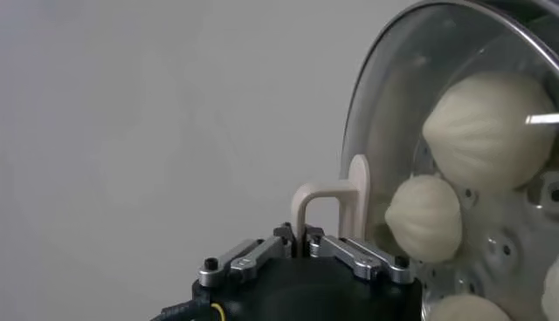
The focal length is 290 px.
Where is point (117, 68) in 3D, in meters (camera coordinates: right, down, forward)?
(-0.290, -0.166, 0.500)

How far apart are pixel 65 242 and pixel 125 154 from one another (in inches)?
7.55

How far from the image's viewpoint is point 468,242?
22.7 centimetres

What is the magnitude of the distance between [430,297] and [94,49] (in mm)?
615

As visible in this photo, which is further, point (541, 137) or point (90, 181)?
point (90, 181)

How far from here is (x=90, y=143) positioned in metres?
0.504

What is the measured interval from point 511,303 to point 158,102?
0.531 m

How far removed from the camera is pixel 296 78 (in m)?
0.522

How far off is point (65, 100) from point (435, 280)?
612 millimetres

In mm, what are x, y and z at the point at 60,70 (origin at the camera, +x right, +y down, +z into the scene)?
(-384, -161, 492)

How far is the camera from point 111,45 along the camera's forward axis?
49.7cm

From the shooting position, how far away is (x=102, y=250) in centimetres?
51.7

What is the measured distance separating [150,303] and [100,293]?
0.093m

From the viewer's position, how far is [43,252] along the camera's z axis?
1.667ft

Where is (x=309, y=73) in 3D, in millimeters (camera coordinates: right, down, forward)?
(50, -163, 522)

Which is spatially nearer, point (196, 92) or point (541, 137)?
point (541, 137)

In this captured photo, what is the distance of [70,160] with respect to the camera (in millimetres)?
503

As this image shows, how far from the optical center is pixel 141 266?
0.524 metres

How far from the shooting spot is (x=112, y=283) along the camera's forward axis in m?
0.522

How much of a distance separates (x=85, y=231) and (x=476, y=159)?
0.596 metres

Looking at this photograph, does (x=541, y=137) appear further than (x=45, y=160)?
No
